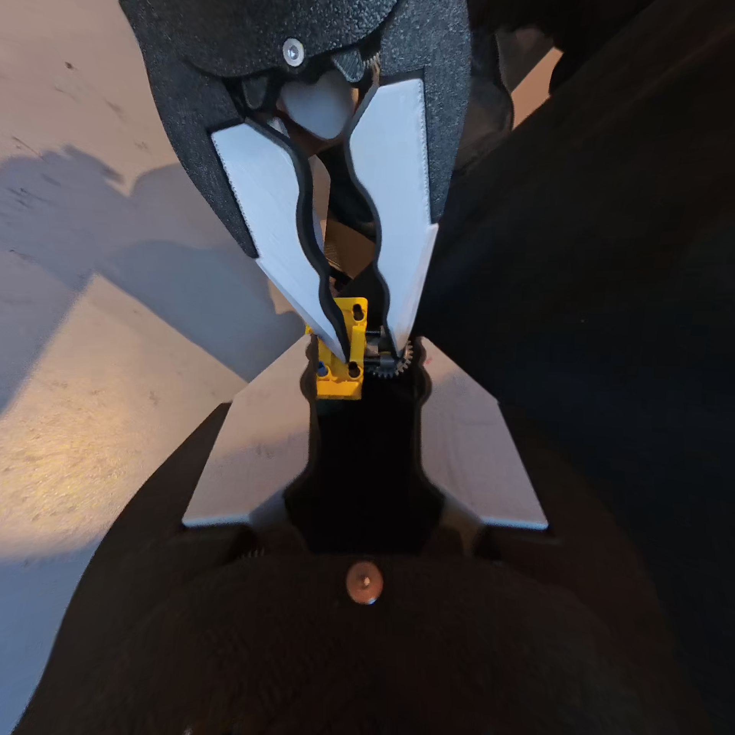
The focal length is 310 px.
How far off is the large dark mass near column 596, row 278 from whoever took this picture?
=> around 11.7 centimeters
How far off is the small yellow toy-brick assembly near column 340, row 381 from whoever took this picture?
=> around 15.4 centimeters
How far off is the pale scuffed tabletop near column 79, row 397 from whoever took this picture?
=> around 11.8 centimeters
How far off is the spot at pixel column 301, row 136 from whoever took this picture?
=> around 13.3 centimeters
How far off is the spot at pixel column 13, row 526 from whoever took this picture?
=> around 9.6 centimeters
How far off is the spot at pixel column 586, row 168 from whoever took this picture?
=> around 13.7 centimeters
